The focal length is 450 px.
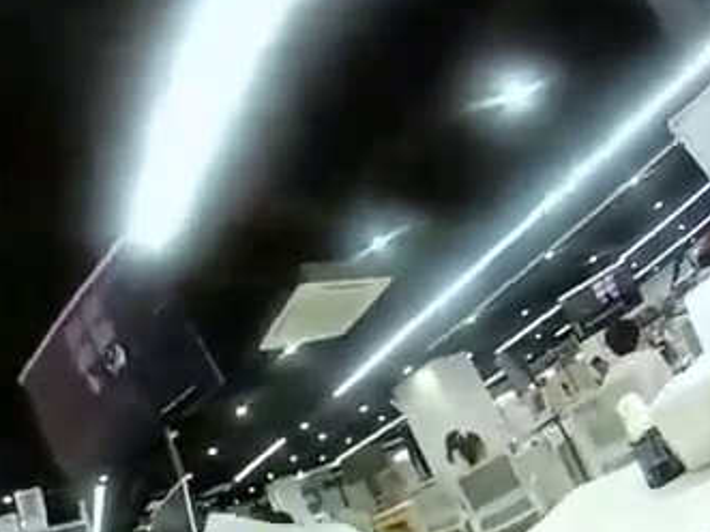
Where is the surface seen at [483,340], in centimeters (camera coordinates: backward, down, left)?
(-543.7, 88.5, -161.0)

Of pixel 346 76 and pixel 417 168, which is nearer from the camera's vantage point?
pixel 346 76

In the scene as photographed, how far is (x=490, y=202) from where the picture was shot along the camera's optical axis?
12.090 feet

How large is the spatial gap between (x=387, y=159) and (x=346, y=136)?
0.387m

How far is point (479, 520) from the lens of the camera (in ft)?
8.068

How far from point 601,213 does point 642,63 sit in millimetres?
2180

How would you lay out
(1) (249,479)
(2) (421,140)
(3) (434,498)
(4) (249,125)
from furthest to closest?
(1) (249,479)
(3) (434,498)
(2) (421,140)
(4) (249,125)

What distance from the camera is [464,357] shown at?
18.388ft

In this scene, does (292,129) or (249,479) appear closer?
(292,129)

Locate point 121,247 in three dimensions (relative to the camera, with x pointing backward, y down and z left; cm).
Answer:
(-78.2, -5.1, 44.1)

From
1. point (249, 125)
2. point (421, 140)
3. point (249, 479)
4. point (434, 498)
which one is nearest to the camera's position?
point (249, 125)

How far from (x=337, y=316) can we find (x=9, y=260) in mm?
2505

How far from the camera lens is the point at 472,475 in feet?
8.443

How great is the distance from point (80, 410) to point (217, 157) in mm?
1755

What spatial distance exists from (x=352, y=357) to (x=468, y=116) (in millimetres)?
2948

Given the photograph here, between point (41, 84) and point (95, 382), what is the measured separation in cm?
152.0

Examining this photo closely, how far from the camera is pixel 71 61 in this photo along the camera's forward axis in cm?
151.9

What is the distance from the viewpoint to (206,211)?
8.396 feet

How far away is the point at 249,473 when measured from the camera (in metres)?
4.489

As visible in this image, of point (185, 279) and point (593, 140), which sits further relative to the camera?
point (593, 140)

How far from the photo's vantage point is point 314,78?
2.186 m

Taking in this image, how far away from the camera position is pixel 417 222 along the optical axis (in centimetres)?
351.0

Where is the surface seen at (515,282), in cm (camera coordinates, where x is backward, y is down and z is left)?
(-540.2, 14.5, -199.8)
